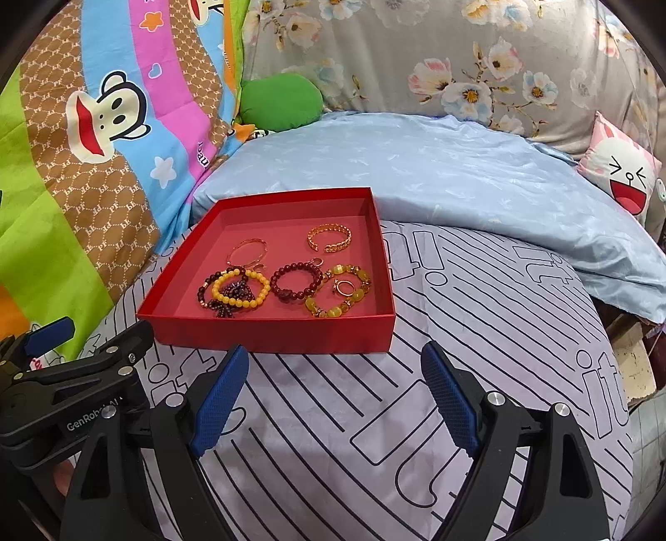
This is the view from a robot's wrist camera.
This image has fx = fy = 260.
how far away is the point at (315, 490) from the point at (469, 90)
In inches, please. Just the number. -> 47.7
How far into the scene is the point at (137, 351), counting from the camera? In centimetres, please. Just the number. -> 10.5
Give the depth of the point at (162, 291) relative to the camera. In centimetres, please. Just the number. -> 23.9
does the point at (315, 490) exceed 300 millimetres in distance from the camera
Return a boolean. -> false
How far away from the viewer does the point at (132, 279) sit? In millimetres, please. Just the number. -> 318
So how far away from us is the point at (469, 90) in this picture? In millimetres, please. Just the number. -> 720
